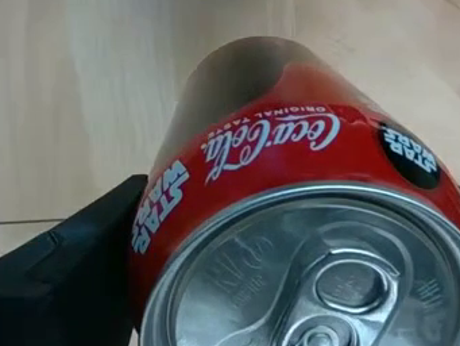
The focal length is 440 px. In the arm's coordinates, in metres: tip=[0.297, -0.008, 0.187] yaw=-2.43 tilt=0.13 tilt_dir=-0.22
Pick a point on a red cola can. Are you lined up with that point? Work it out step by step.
Red cola can: pixel (308, 270)
Spot straight below the gripper: (301, 200)
Offset right in the picture ≈ 0.000 m
Offset up in the picture ≈ 0.006 m (measured in the arm's xy plane; from this camera angle, the point appears below the landing spot)
Picture right, in the arm's axes = (cos(yaw), sin(yaw)) = (cos(-2.43), sin(-2.43)) = (-0.757, -0.653)
Picture up, in the arm's axes = (-sin(yaw), cos(yaw)) = (0.653, -0.757)
Move = offset right × picture right + offset up × picture up = 0.000 × (-0.757, -0.653) + 0.006 × (0.653, -0.757) = (0.004, -0.005) m
Goal = tip + move = (0.297, -0.008) + (0.004, -0.005) = (0.301, -0.013) m
Length of the move = √(0.004² + (-0.005)²) = 0.006 m
Lined up (within 0.02 m)? 0.006 < 0.02, so yes
